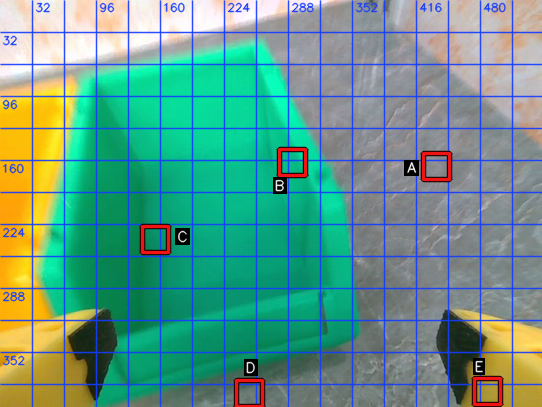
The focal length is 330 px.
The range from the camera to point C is 21.9 cm.
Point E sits 7.4 cm from the camera.
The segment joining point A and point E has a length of 19.5 cm.
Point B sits 17.0 cm from the camera.
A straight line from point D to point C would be 11.1 cm long.
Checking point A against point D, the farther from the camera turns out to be point A.
